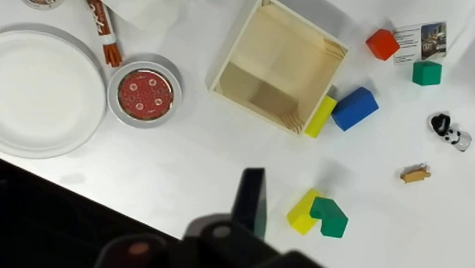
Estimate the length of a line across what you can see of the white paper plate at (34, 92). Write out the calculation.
Physical size ≈ 15.6 cm
Edges: (34, 25), (34, 158)
Apparent size = 158 - 25 = 133 px
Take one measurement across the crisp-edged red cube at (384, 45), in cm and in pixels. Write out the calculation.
Physical size ≈ 4.2 cm
Edges: (373, 31), (392, 55)
Apparent size = √((392 - 373)² + (55 - 31)²) = 31 px
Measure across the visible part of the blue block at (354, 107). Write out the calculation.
Physical size ≈ 6.3 cm
Edges: (334, 121), (372, 95)
Apparent size = √((372 - 334)² + (121 - 95)²) = 46 px
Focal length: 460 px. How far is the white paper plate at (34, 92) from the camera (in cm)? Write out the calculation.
Depth = focal length × physical size / apparent size = 460 × 15.6 / 133 = 54.0 cm
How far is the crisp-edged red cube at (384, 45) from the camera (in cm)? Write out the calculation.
Depth = focal length × physical size / apparent size = 460 × 4.2 / 31 = 62.3 cm
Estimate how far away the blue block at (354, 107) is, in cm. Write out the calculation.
Depth = focal length × physical size / apparent size = 460 × 6.3 / 46 = 63.0 cm
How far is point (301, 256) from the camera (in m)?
0.097
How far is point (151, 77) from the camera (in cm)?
57.1
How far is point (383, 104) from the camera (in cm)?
68.1
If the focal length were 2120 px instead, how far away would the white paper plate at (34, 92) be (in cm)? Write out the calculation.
Depth = focal length × physical size / apparent size = 2120 × 15.6 / 133 = 248.7 cm
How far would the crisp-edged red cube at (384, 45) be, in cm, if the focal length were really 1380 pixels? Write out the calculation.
Depth = focal length × physical size / apparent size = 1380 × 4.2 / 31 = 187.0 cm
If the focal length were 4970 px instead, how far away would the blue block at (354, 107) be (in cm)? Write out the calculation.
Depth = focal length × physical size / apparent size = 4970 × 6.3 / 46 = 680.7 cm
